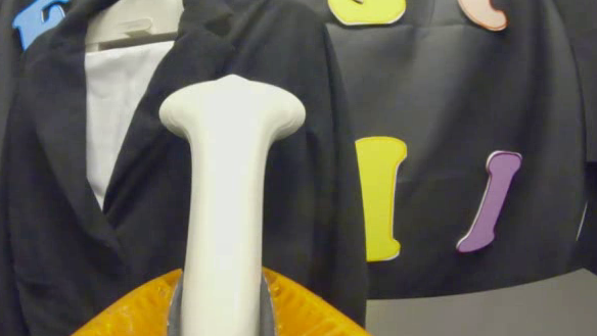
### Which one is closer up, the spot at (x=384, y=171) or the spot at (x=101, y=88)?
The spot at (x=101, y=88).

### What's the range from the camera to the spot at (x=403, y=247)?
Approx. 0.718 m.

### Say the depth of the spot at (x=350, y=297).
Approx. 0.298 m.

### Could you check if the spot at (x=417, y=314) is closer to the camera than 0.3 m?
No.

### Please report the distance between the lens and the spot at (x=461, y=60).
Approx. 0.663 m.

